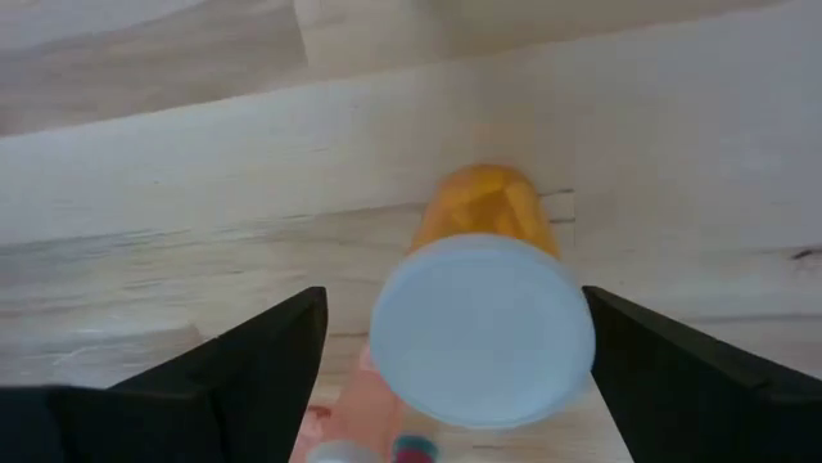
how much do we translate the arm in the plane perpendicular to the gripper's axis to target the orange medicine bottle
Right: 0.4 in; up: 0.9 in
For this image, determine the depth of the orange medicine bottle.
Around 4.6 in
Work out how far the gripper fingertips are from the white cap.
Around 1.3 in
